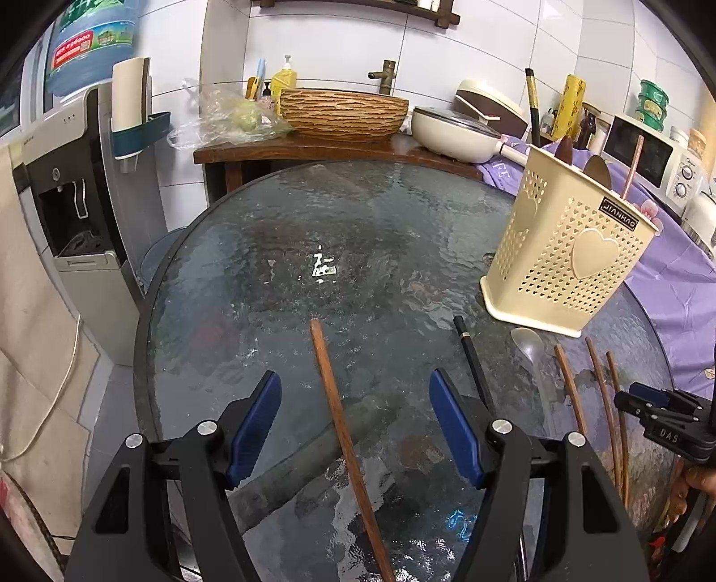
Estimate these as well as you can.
Range to the surface at <228, 177>? Reply in plain English.
The camera is 62.8 centimeters from the surface at <228, 177>.

Which is at less depth: the surface at <189, 365> or the surface at <230, 122>? Reply in plain English.
The surface at <189, 365>, it seems.

Give the depth of the surface at <309, 295> relative to the camera. Reply in plain English.
Depth: 23.2 centimeters.

What's the camera's distance to the surface at <588, 298>? Reply in plain English.
Roughly 19.8 centimeters from the viewpoint.

